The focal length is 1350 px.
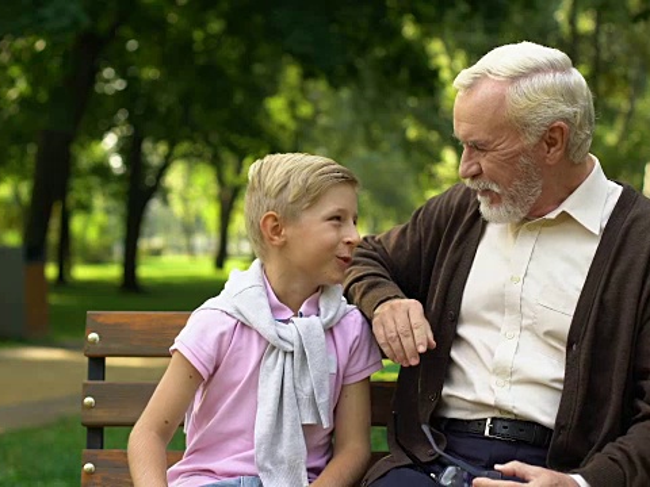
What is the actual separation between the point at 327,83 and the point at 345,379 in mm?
11965

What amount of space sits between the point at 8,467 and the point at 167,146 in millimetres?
26241

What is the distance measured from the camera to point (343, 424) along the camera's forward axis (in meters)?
3.44

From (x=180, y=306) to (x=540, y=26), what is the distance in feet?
29.1

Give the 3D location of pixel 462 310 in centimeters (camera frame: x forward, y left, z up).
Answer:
(350, -36, -17)

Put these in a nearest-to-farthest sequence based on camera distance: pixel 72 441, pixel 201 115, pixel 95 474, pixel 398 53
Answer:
pixel 95 474 → pixel 72 441 → pixel 398 53 → pixel 201 115

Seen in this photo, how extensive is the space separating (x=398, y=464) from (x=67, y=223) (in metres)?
33.3

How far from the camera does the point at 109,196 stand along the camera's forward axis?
42.6 metres

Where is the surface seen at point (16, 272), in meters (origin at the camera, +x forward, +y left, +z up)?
(16.80, 3.83, -0.36)

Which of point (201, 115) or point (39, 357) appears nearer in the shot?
point (39, 357)

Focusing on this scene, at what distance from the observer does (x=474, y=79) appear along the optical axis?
10.9ft

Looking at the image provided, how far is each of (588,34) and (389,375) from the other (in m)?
24.0

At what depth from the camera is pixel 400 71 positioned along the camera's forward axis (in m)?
18.6

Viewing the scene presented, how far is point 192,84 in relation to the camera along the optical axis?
20958mm

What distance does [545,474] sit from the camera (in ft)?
9.75

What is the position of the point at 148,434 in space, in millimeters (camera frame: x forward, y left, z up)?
(3246, 425, -461)

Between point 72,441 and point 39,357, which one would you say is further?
point 39,357

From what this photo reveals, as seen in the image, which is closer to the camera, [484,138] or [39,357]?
[484,138]

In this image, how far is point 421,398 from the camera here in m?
3.50

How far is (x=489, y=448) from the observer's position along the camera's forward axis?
336cm

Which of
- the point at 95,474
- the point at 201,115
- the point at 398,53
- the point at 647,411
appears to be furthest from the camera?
the point at 201,115

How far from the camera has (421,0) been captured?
16.6 meters

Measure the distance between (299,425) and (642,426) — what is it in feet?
2.72
